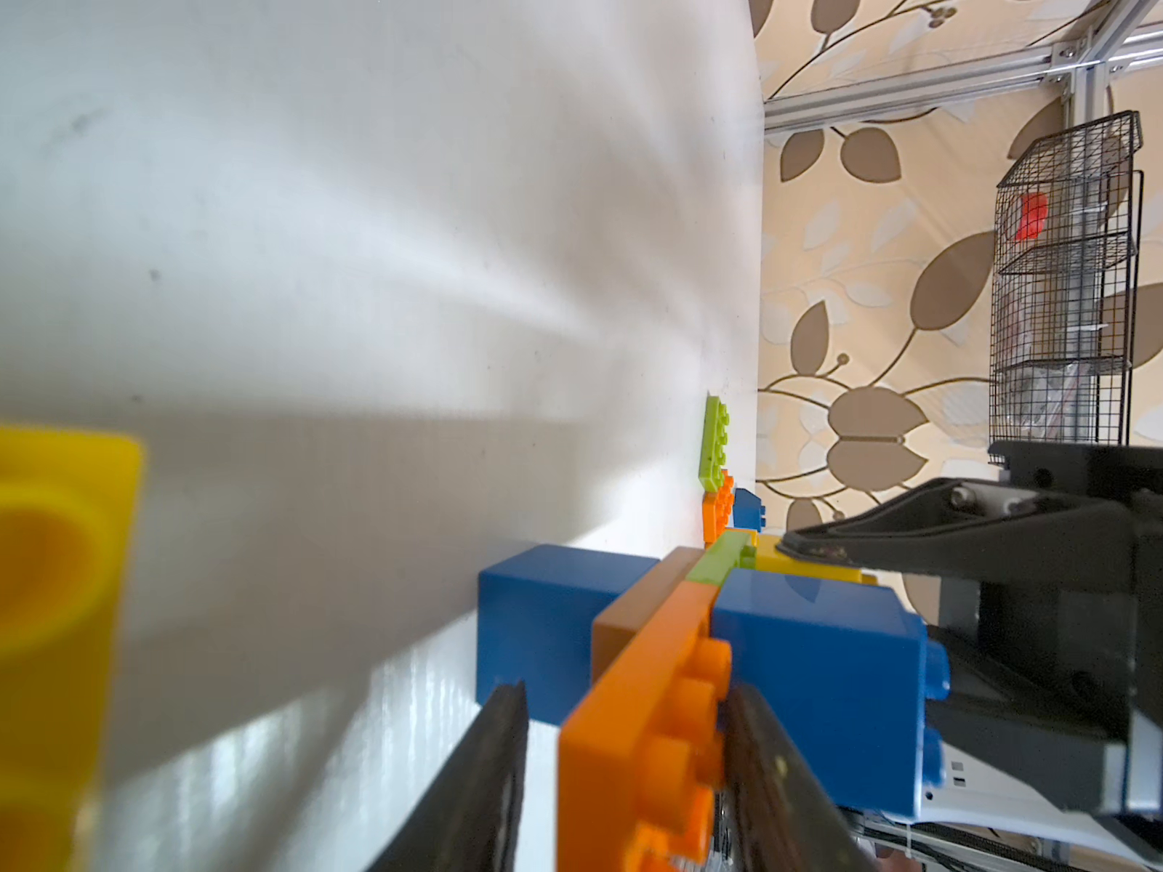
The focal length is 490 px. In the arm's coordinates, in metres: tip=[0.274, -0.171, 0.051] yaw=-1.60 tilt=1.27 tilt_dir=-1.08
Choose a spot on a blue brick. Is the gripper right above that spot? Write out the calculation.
Blue brick: at (541, 594)
Spot straight below the gripper: (445, 674)
Error right in the image ≈ 0.015 m
Error up in the image ≈ 0.014 m
Image right, in the arm's axes = (cos(yaw), sin(yaw)) = (cos(-1.60), sin(-1.60)) = (-0.029, -1.000)
Image up, in the arm's axes = (-sin(yaw), cos(yaw)) = (1.000, -0.029)
Move = error right · image right + error up · image up = 0.015 · (-0.029, -1.000) + 0.014 · (1.000, -0.029) = (0.014, -0.015) m
Goal = tip + move = (0.274, -0.171) + (0.014, -0.015) = (0.288, -0.186) m
Length of the move = √(0.014² + (-0.015)²) = 0.021 m
Lined up (within 0.02 m)? 0.021 ≥ 0.02, so no
